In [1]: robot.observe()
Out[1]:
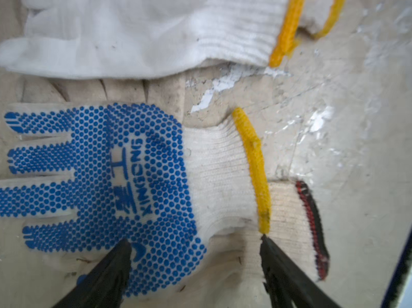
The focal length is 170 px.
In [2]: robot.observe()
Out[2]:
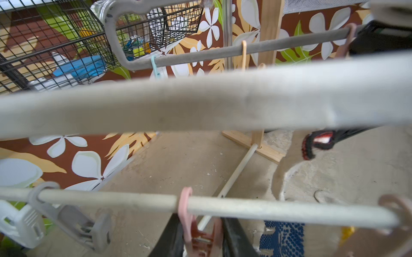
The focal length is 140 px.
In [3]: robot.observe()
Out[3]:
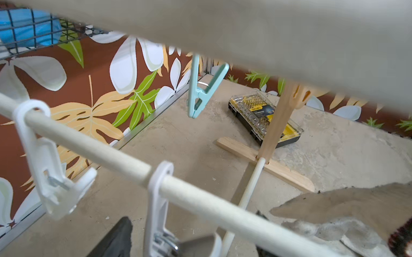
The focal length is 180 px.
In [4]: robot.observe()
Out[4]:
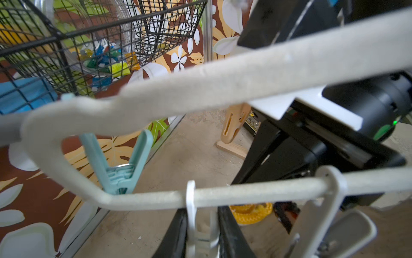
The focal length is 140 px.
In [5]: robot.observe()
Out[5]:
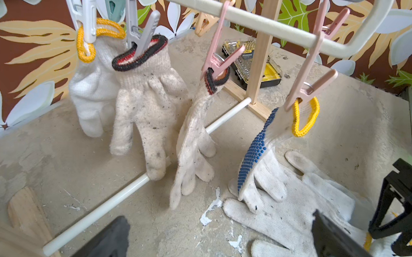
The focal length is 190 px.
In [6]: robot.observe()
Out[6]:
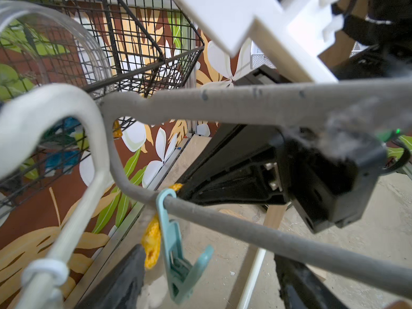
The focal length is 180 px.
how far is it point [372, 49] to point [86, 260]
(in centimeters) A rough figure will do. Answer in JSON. {"answer_cm": 47}
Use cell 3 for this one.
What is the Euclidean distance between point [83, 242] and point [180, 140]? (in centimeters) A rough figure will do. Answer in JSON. {"answer_cm": 26}
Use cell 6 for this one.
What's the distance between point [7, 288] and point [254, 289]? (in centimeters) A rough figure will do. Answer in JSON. {"answer_cm": 34}
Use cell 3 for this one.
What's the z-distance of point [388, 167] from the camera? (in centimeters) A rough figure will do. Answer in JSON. {"answer_cm": 47}
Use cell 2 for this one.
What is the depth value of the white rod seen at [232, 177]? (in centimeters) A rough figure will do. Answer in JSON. {"answer_cm": 36}
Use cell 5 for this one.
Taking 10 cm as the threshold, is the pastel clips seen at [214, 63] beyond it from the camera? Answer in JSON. {"answer": true}
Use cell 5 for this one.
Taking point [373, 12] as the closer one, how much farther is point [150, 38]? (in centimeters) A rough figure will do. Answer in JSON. {"answer_cm": 7}
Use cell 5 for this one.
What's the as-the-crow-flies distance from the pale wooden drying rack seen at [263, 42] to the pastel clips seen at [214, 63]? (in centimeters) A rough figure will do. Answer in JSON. {"answer_cm": 18}
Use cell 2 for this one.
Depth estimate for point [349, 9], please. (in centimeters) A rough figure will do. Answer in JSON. {"answer_cm": 43}
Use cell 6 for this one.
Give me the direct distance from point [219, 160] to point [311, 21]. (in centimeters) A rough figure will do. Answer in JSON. {"answer_cm": 7}
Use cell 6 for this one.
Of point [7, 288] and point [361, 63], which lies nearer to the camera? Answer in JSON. {"answer": "point [361, 63]"}
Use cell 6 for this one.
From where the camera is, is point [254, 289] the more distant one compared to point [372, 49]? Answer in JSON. {"answer": true}
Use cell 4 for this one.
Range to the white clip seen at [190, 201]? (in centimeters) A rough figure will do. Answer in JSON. {"answer_cm": 7}
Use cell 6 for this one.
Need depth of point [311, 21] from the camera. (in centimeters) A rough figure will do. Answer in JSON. {"answer_cm": 7}
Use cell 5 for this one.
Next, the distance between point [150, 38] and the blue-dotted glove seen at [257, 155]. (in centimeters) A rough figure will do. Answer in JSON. {"answer_cm": 17}
